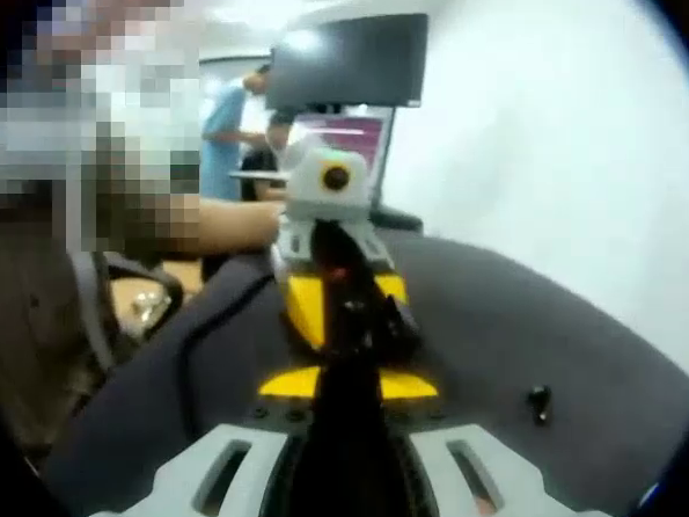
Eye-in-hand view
In camera coordinates, the spot at (346,215) has a depth of 9 in.
The depth of the spot at (475,123) is 34 in.
The straight-line distance between the spot at (387,424) and the spot at (257,57) is 151 in.
The distance between the lens and the spot at (361,186) is 8 in.
The spot at (257,57) is at a depth of 93 in.
The estimated depth of the spot at (532,354) from the camera is 6 in.
